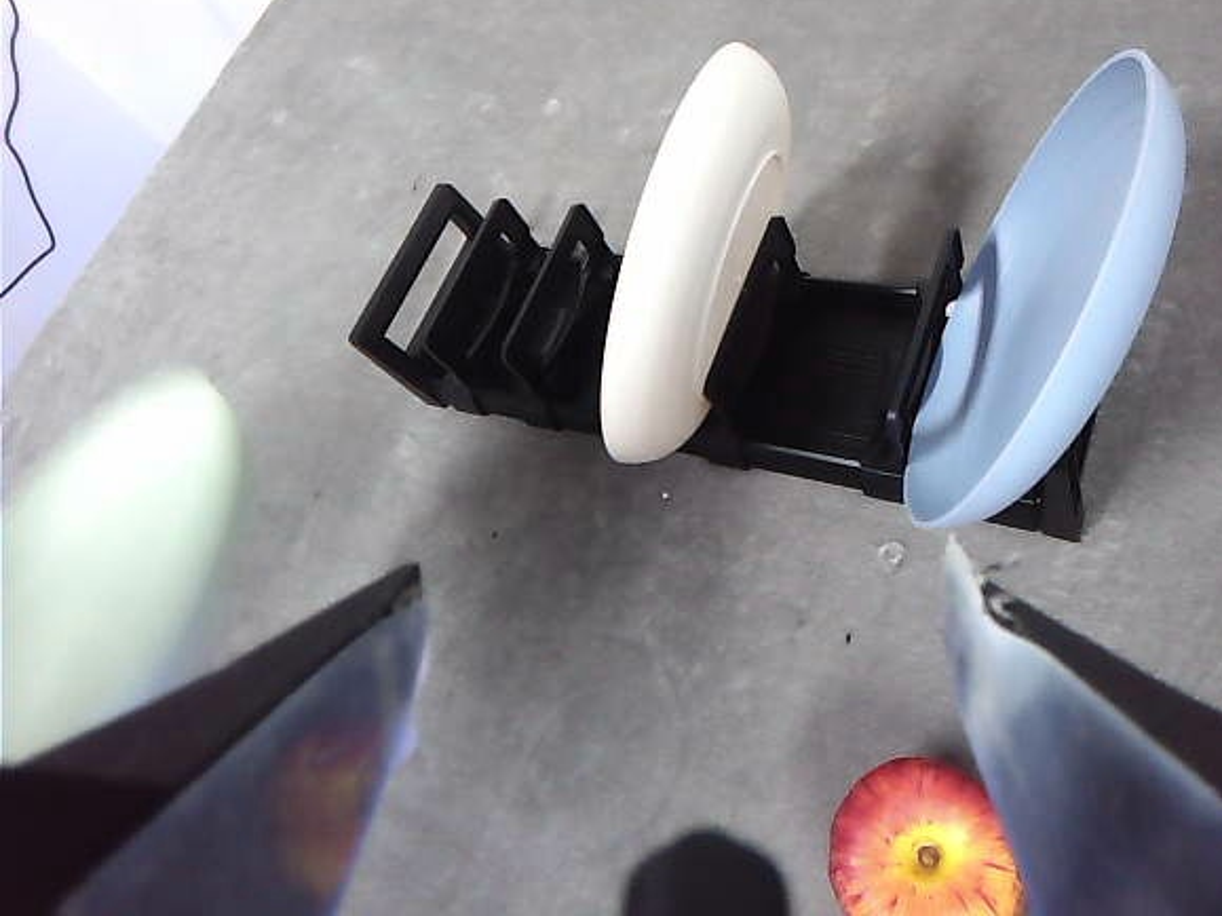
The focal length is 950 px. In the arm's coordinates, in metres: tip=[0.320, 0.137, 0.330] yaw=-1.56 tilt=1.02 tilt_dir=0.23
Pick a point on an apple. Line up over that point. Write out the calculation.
Apple: pixel (925, 862)
Where the gripper would land: (932, 878)
Gap right in the image ≈ -0.002 m
Gap up in the image ≈ 0.005 m
Image right, in the arm's axes = (cos(yaw), sin(yaw)) = (cos(-1.56), sin(-1.56)) = (0.011, -1.000)
Image up, in the arm's axes = (-sin(yaw), cos(yaw)) = (1.000, 0.011)
Move = gap right × image right + gap up × image up = -0.002 × (0.011, -1.000) + 0.005 × (1.000, 0.011) = (0.005, 0.002) m
Target = tip + move = (0.320, 0.137) + (0.005, 0.002) = (0.325, 0.139) m
Distance to move = √(0.005² + 0.002²) = 0.005 m
Already lined up (within 0.02 m)? 0.005 < 0.02, so yes
